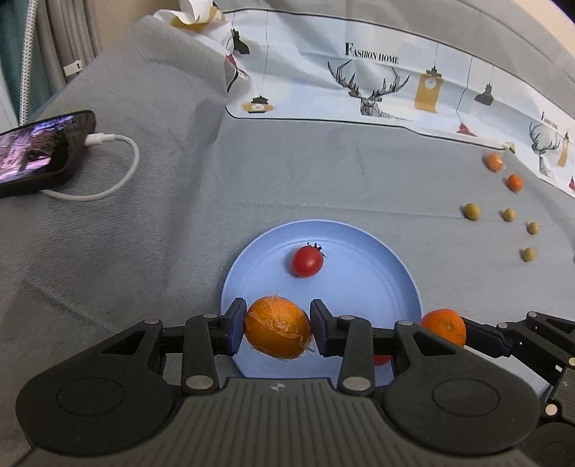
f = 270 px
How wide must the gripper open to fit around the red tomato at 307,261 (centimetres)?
3.7 cm
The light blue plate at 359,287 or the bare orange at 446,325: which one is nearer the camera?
the bare orange
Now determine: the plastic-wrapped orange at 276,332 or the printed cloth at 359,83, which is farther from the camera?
the printed cloth
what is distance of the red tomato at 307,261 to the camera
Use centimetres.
26.6 cm
